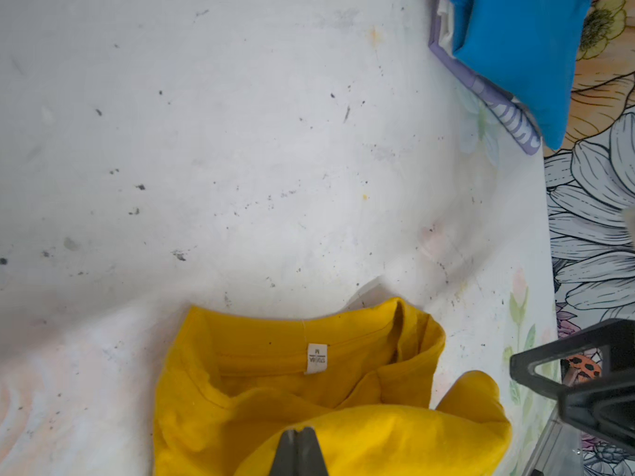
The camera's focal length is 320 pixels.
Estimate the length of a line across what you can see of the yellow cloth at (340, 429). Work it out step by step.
Real size ≈ 17.8 cm
Edge pixels: (153, 429), (510, 429)
Apparent size = 510 - 153 = 357 px
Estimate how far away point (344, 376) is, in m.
0.199
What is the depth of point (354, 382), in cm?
20.4
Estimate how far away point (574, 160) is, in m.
0.458
